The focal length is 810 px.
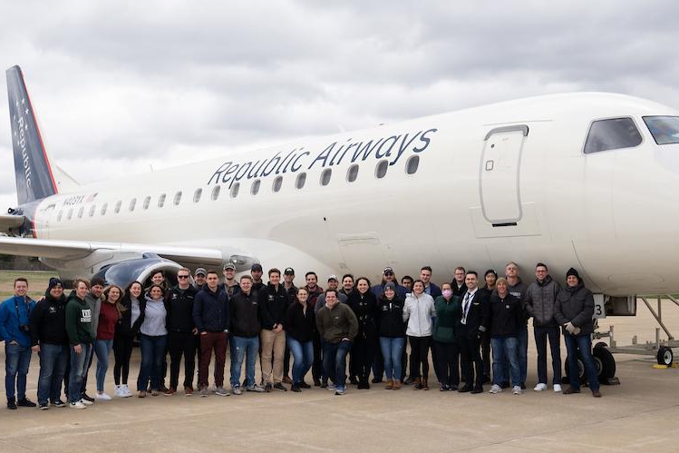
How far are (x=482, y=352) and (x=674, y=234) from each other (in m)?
3.10

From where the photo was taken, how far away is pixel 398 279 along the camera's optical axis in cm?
1246

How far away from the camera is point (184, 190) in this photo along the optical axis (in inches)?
659

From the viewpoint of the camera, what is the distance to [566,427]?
778cm

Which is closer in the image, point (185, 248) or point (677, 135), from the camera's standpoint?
point (677, 135)

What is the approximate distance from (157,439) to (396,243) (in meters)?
5.27

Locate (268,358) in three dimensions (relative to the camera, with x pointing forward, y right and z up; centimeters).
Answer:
(1095, -96, -179)

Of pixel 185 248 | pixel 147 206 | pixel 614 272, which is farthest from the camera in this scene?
pixel 147 206

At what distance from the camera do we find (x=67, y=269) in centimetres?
1694

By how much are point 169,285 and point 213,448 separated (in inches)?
312

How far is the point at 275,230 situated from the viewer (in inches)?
541

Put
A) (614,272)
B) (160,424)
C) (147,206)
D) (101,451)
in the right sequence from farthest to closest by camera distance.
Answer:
(147,206), (614,272), (160,424), (101,451)

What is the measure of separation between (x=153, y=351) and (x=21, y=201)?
17136 millimetres

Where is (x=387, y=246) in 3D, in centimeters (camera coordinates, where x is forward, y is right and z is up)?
(1179, 70, -30)

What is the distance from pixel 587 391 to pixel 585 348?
0.70 meters

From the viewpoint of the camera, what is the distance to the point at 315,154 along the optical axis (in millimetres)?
13564

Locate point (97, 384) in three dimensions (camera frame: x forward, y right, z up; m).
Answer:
(10.00, -3.01, -1.97)

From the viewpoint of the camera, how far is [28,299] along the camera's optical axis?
9524 mm

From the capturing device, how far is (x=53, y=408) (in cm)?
934

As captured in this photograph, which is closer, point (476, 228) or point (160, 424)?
point (160, 424)

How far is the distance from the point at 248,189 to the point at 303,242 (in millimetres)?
1976

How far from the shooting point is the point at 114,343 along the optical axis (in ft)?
34.1

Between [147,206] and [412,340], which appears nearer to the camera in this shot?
[412,340]
